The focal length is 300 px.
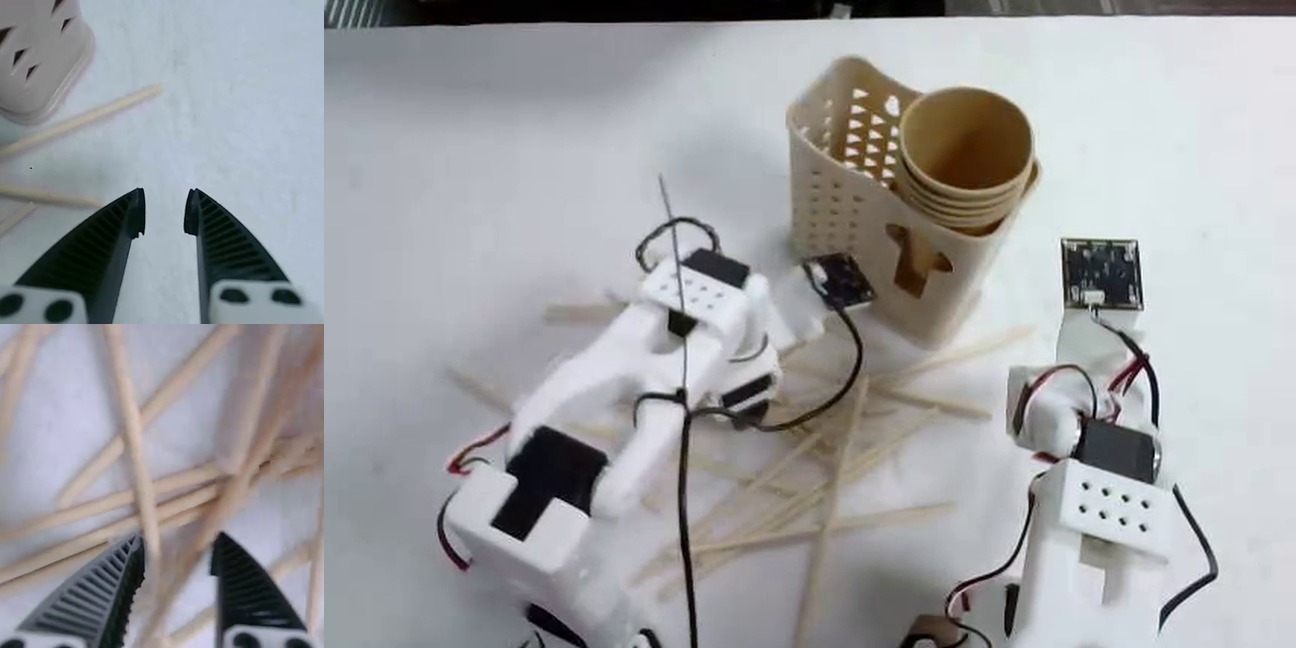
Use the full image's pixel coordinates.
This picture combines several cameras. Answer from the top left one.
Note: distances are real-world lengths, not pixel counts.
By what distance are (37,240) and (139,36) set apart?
0.462 ft

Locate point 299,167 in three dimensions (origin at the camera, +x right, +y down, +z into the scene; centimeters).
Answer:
(9.1, 0.4, 20.3)

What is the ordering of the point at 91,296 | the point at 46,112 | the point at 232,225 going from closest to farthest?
the point at 91,296
the point at 232,225
the point at 46,112

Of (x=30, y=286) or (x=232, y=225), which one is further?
(x=232, y=225)

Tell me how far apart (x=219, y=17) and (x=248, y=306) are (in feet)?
0.614

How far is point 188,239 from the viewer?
0.620 ft

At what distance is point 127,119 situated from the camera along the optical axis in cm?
19.1

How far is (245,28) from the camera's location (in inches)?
8.14

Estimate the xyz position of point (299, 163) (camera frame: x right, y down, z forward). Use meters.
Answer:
(0.092, 0.001, 0.203)

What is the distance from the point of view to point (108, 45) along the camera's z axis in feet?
0.639

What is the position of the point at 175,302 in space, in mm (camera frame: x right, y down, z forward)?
(8, 85, 184)

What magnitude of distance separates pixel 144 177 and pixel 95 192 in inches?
1.21

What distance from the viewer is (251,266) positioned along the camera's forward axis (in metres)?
0.089

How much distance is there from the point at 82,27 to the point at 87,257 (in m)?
0.128

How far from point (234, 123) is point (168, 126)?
0.143 feet

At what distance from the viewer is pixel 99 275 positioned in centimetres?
8.5

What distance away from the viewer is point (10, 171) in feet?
0.589

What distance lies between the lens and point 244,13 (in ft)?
0.681

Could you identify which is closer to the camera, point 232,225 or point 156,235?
point 232,225

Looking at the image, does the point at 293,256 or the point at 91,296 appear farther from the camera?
the point at 293,256

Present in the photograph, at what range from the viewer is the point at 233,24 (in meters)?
0.206

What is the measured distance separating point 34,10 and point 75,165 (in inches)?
3.61

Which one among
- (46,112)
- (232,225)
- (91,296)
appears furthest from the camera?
(46,112)
